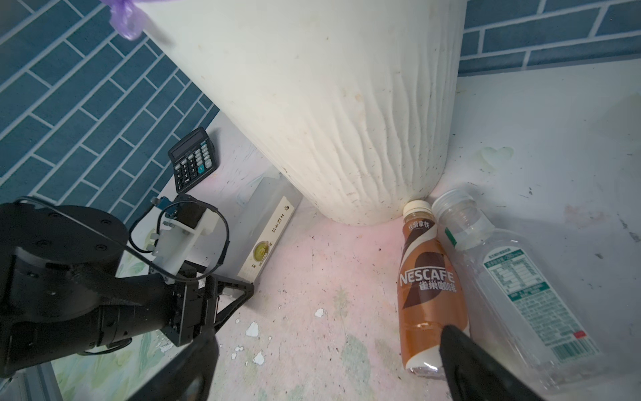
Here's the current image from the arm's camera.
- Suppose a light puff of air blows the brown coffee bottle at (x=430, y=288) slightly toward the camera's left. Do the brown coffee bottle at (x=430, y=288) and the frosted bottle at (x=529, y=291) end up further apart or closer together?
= further apart
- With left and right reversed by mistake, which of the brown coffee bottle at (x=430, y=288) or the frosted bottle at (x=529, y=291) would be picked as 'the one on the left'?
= the frosted bottle
